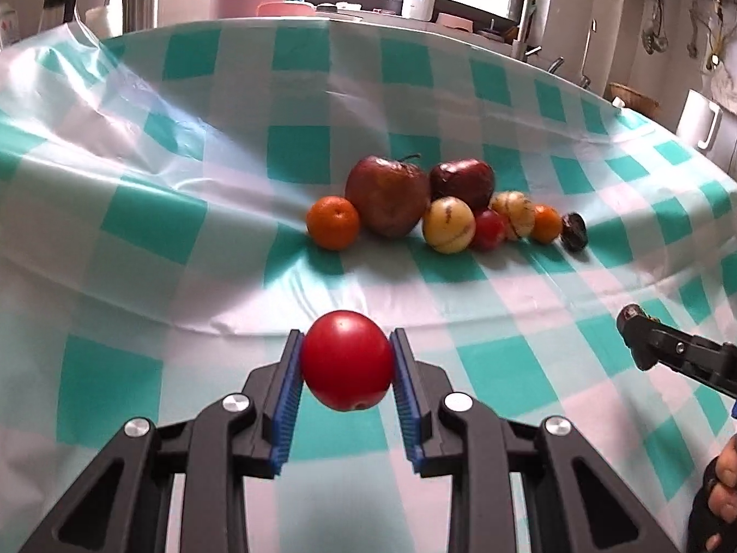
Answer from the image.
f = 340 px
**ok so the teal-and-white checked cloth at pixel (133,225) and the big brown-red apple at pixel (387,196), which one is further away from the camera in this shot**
The big brown-red apple.

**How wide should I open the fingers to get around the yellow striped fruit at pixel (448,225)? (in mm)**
Around 42 mm.

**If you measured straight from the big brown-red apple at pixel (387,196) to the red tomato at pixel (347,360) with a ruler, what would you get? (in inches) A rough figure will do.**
Around 6 in.

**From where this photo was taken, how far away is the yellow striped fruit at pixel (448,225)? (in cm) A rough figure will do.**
Around 24 cm.

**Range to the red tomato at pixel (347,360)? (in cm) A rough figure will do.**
Around 10 cm.

